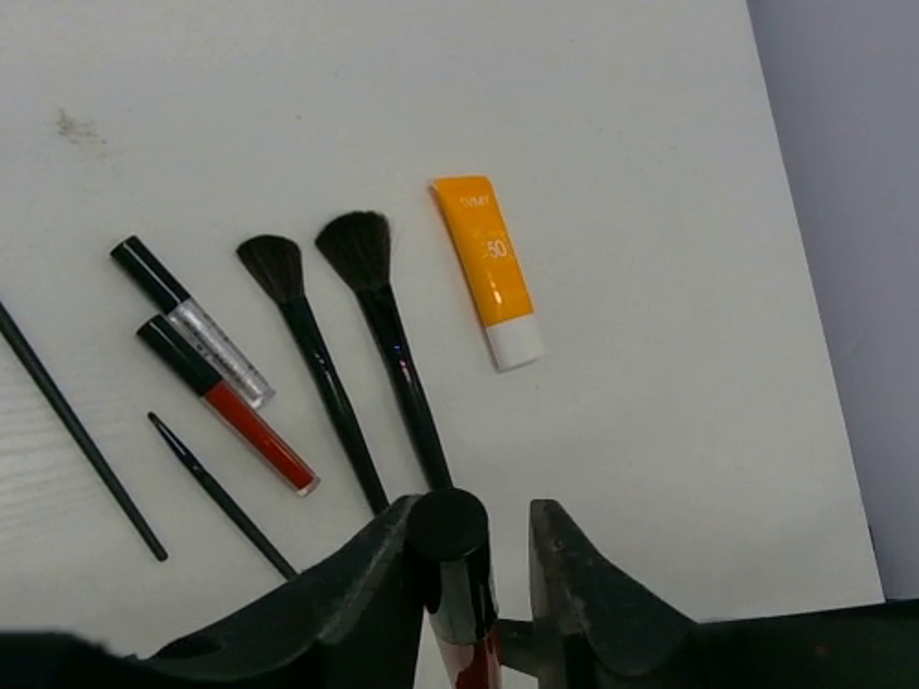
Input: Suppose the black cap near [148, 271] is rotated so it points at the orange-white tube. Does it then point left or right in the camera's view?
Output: Right
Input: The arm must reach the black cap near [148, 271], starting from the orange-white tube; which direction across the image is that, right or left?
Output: Left
